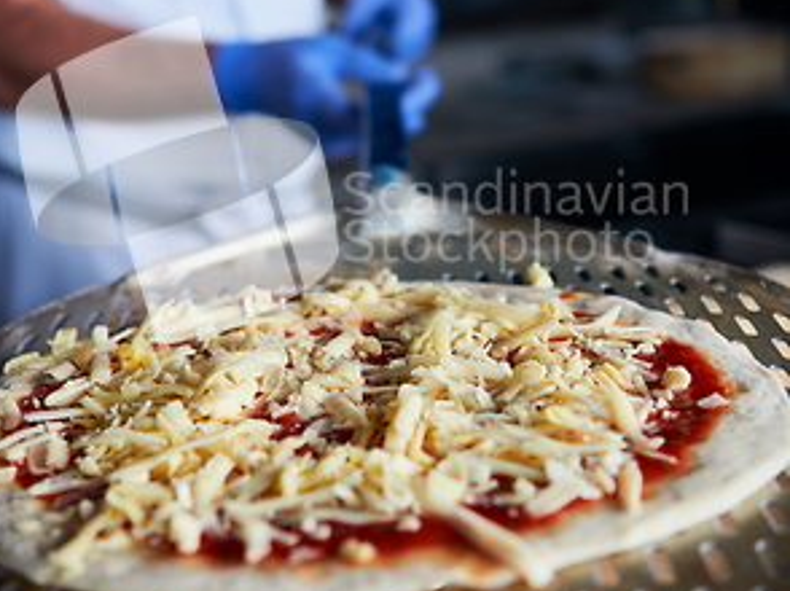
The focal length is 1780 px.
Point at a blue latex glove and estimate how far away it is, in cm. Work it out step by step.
Position in the image: (315, 84)
Edge pixels: (213, 71), (433, 98)
Span in the image = sqrt((433 - 213)^2 + (98 - 71)^2) = 222 px
Real span ≈ 15.8 cm
Distance = focal length * real span / span in the image = 1780 * 15.8 / 222 = 126.7 cm
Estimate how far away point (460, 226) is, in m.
1.124
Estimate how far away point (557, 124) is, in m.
1.953
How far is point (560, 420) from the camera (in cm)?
87.0
